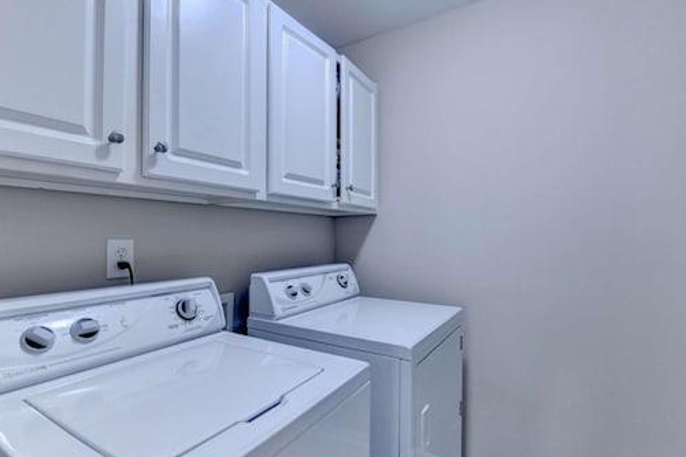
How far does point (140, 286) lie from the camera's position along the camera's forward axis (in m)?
1.09

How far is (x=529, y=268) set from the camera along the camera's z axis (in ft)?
5.54

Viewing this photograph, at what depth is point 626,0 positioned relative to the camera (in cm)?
151

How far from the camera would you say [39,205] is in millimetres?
1042

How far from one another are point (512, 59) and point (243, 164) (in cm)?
143

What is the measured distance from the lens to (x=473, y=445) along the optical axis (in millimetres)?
1802

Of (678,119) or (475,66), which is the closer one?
(678,119)

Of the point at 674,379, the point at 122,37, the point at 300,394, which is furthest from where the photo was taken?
the point at 674,379

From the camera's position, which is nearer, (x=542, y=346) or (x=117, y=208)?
(x=117, y=208)

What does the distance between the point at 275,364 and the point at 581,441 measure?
4.96 feet

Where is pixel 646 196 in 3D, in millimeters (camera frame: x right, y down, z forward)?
(1270, -132, 1441)

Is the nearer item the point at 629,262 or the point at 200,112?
the point at 200,112

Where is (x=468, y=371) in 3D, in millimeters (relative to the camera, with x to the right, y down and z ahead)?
(668, 759, 1829)

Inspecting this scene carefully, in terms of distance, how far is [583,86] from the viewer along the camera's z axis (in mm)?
1585

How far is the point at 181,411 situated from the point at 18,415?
12.0 inches

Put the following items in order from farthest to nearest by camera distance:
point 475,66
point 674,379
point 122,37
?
point 475,66, point 674,379, point 122,37

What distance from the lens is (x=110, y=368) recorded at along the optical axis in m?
0.92

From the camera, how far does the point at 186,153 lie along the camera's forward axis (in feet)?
3.51

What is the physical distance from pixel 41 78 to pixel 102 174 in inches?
8.7

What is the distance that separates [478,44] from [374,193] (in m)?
0.94

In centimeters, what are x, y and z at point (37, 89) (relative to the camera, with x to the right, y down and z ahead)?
(-64, -29, 78)

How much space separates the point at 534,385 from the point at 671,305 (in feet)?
2.17

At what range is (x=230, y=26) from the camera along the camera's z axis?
1207mm
